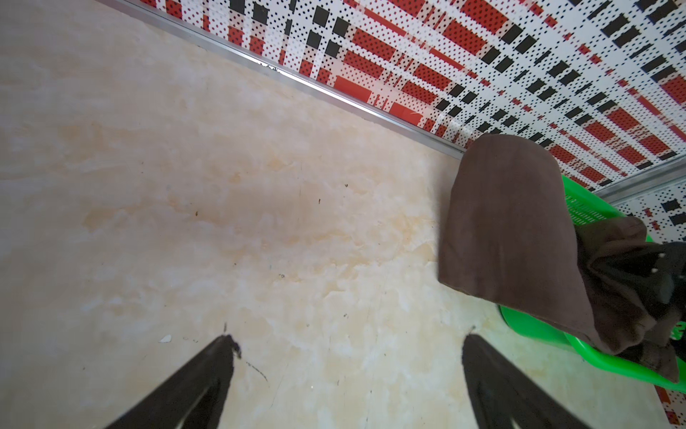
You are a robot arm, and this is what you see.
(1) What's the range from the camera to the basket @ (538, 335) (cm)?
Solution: 32.0
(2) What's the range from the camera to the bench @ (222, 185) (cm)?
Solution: 25.5
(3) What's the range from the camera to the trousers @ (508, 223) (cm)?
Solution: 31.4
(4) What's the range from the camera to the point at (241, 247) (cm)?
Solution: 23.9
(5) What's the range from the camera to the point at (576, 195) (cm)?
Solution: 40.7
